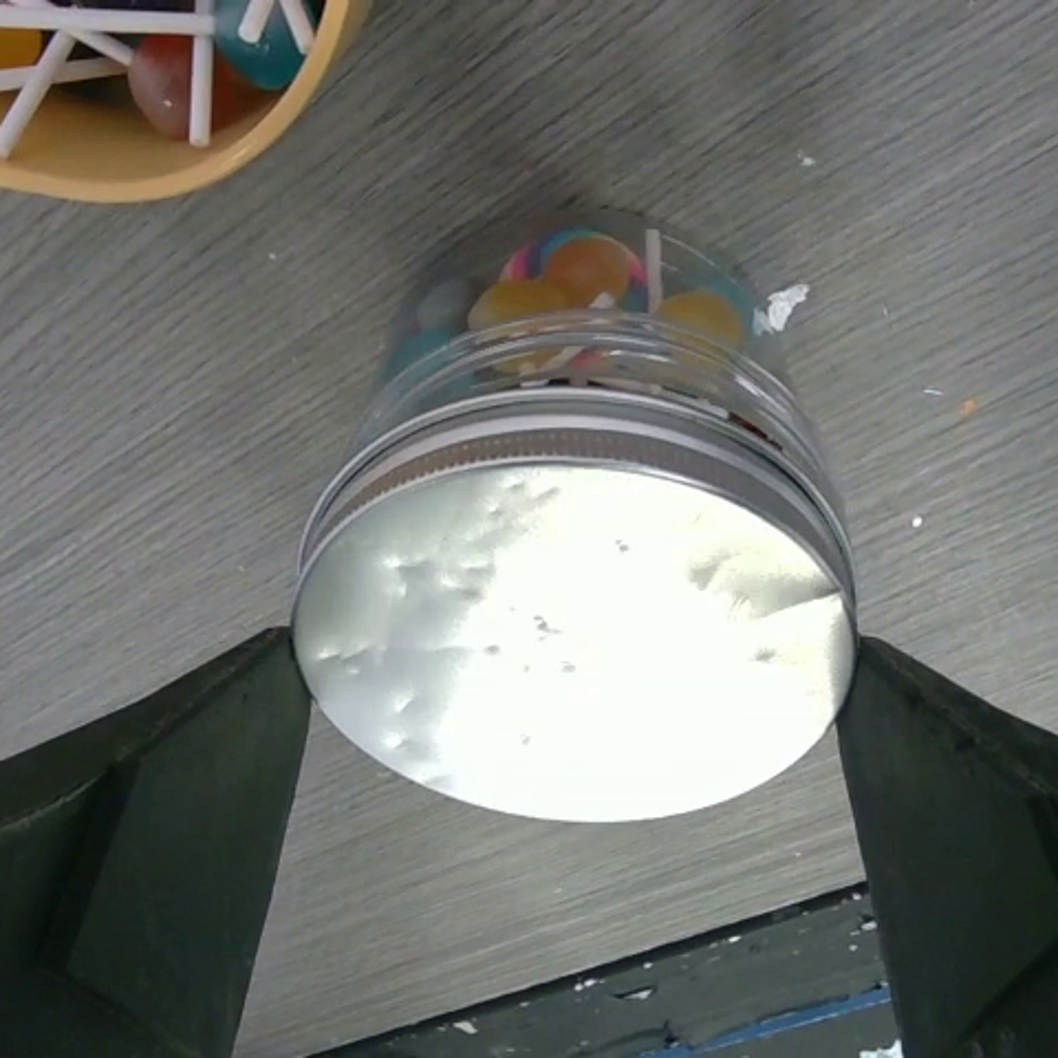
Width across the lid, please. In metres, please. Tell me briefly. -> 0.076 meters or so.
camera to the orange tray distance pls
In metres, please. Tell me briefly. -> Somewhere near 0.131 meters.
Say the depth of the lid. In metres, please. Tell me briefly. -> It's roughly 0.133 meters from the lens.
